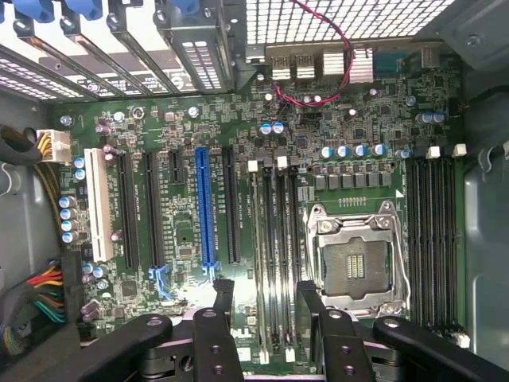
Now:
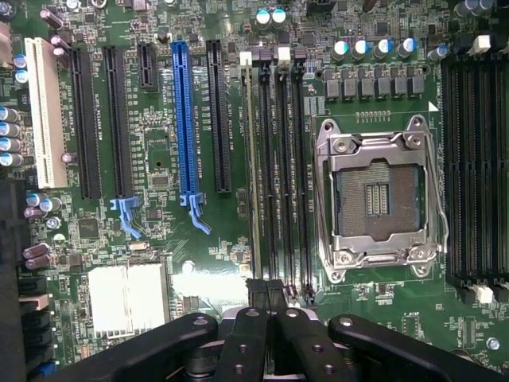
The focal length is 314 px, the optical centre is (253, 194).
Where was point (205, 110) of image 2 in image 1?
[221, 197]
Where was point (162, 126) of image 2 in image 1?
[187, 210]
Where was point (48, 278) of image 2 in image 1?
[97, 327]
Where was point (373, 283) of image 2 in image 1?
hidden
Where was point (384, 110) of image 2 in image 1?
[361, 196]
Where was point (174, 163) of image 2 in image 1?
[196, 238]
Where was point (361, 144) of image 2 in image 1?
[342, 225]
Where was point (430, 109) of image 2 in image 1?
[397, 195]
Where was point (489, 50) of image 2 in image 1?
[439, 157]
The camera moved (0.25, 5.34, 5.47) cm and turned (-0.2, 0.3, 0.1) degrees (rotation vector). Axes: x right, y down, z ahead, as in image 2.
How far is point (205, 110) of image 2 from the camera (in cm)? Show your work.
Match in image 1: (221, 197)
Lens distortion: small
Without the rotation = (221, 197) rotated by (0.2, -0.3, -0.1) degrees = (219, 196)
Parallax in y = 196 − 110 = 86 px
Pixels from centre = 196 − 194 = 2 px
Depth = (focal length × move down − pixels from centre × move ahead) ÷ parallax = (314 × 5.34 − 2 × 5.47) ÷ 86 = (1676.76 − 10.94) ÷ 86 = 1665.82 ÷ 86 = 19.4 cm
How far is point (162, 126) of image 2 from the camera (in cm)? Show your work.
Match in image 1: (187, 210)
Lens distortion: small
Without the rotation = (187, 210) rotated by (0.2, -0.3, -0.1) degrees = (185, 209)
Parallax in y = 209 − 126 = 83 px
Pixels from centre = 209 − 194 = 15 px
Depth = (focal length × move down − pixels from centre × move ahead) ÷ parallax = (314 × 5.34 − 15 × 5.47) ÷ 83 = (1676.76 − 82.05) ÷ 83 = 1594.71 ÷ 83 = 19.2 cm
